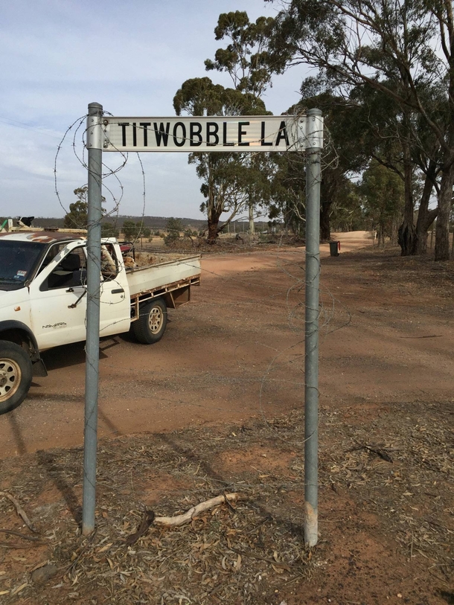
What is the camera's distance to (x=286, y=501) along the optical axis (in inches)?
145

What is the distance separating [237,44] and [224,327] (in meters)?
40.2

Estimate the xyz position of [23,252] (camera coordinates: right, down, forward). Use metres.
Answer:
(-2.57, -0.63, 6.69)

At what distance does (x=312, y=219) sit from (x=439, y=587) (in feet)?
6.95

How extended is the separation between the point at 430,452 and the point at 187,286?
6.01 metres

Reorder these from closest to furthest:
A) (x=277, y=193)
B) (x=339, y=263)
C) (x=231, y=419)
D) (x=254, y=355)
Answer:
(x=231, y=419) → (x=254, y=355) → (x=339, y=263) → (x=277, y=193)

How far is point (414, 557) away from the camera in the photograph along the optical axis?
3.10m

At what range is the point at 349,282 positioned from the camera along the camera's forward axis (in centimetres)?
1867

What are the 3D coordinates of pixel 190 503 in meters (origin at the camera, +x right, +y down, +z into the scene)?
(-0.25, 1.38, 3.65)

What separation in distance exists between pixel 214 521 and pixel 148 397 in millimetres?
2996

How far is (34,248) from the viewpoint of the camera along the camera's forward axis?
6.71 meters

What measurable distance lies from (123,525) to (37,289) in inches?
147

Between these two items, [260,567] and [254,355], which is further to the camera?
[254,355]

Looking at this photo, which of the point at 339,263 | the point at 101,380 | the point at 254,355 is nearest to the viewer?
the point at 101,380

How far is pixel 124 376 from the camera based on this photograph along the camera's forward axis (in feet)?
23.3

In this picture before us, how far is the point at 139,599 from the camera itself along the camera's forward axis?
110 inches

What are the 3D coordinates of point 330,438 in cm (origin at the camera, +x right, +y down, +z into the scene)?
(94, 124, 481)

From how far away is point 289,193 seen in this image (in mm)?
3963

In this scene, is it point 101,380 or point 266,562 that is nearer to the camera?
point 266,562

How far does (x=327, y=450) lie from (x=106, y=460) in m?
1.86

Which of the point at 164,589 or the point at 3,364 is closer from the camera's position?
the point at 164,589

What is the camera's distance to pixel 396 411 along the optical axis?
5.63 m

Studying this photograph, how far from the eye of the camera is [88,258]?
3102 millimetres
